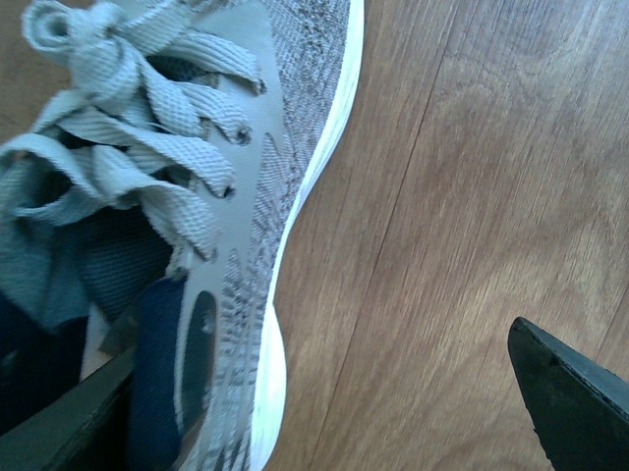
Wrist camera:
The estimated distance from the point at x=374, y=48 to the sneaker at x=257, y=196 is 0.108 m.
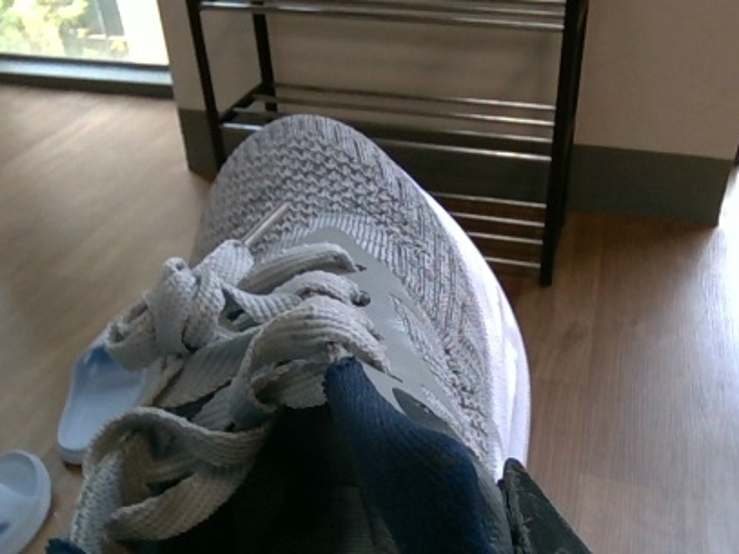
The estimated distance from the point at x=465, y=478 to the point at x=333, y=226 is 0.100 m.
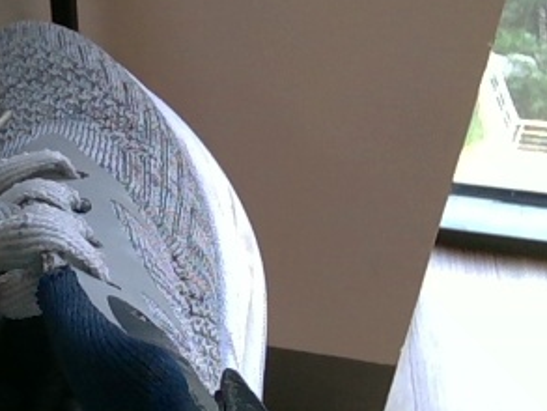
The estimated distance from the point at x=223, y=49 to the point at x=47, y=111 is 0.313 m.
